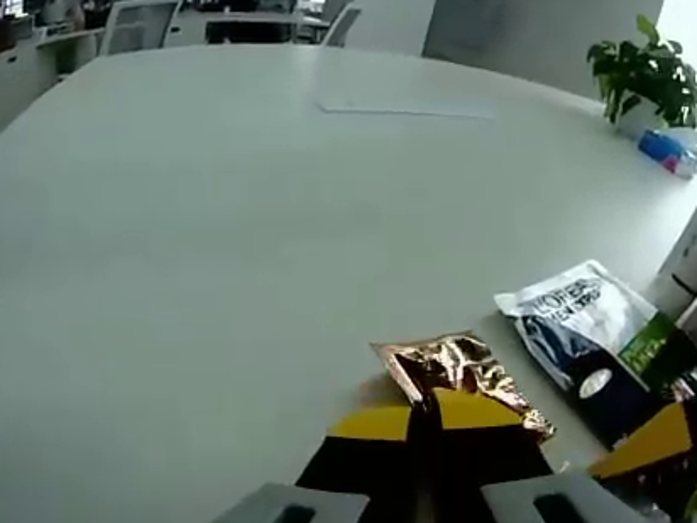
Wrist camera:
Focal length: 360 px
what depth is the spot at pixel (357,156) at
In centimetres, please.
29.4 centimetres
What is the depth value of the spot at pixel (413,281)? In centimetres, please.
18.3 centimetres
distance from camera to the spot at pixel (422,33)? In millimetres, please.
2532 millimetres
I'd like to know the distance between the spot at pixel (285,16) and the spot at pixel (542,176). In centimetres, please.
279.4 centimetres
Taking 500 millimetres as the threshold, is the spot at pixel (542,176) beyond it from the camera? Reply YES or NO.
NO
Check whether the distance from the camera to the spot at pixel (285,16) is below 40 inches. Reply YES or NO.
NO
